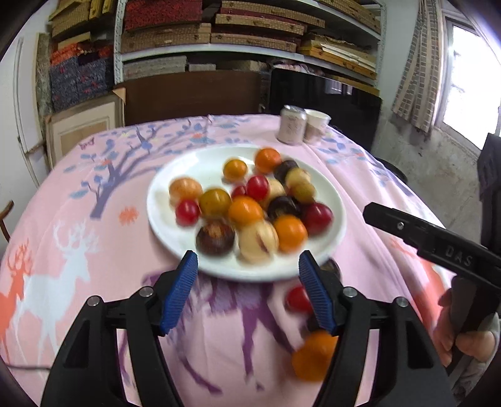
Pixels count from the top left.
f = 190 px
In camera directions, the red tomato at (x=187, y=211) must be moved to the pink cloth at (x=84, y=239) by 6.0 in left, 1.6 in down and 0.8 in back.
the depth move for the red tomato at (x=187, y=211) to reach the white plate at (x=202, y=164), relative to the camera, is farther
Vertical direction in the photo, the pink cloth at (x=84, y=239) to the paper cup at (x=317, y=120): up.
